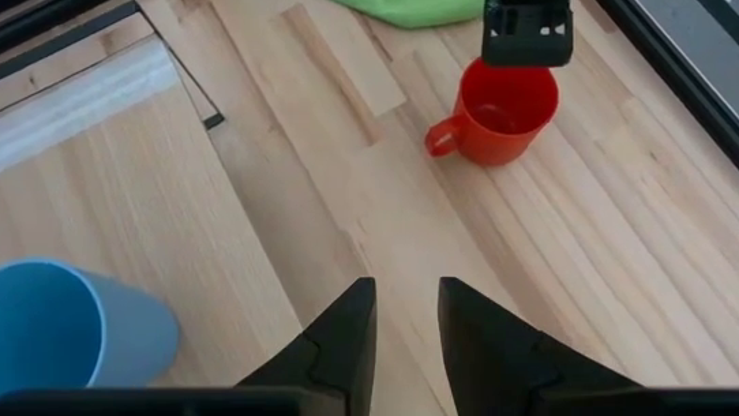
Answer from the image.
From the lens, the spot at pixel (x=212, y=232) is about 315 mm away.
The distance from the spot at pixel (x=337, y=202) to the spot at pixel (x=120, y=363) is 281 mm.
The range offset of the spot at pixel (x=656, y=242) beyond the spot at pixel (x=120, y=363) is 226 mm.
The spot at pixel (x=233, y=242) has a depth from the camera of 312 mm.
